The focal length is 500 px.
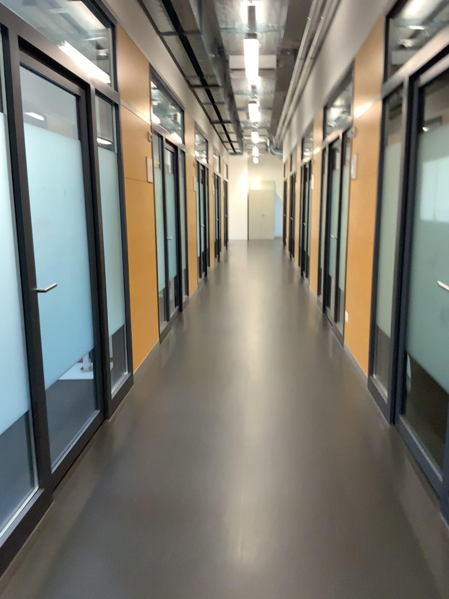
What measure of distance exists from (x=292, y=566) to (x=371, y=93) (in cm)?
349

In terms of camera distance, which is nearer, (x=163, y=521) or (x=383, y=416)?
(x=163, y=521)

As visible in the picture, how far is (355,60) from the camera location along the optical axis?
427cm

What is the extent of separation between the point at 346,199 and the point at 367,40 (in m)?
1.28

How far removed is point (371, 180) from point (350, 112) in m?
0.97

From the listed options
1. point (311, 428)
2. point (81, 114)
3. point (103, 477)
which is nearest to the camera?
point (103, 477)

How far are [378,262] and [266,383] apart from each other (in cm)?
125

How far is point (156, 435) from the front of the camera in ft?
10.0

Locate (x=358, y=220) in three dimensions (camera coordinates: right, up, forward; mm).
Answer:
(1093, 642, 4125)

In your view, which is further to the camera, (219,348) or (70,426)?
(219,348)

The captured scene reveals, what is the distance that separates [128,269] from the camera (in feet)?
12.4

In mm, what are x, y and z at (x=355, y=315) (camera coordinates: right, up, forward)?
(1055, -147, 4055)

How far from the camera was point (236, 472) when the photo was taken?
2.62 meters

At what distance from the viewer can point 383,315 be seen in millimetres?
3557

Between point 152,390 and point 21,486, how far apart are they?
136 centimetres

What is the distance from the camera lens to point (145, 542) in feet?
6.82

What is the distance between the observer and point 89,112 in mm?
2955

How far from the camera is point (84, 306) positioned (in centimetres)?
301

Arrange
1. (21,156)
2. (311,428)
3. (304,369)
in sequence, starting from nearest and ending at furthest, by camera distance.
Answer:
(21,156), (311,428), (304,369)

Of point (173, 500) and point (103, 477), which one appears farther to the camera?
point (103, 477)

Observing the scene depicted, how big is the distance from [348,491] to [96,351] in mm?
1685

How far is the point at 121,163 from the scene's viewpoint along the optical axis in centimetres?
370

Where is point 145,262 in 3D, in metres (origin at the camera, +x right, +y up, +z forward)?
(-0.65, 0.29, 4.05)
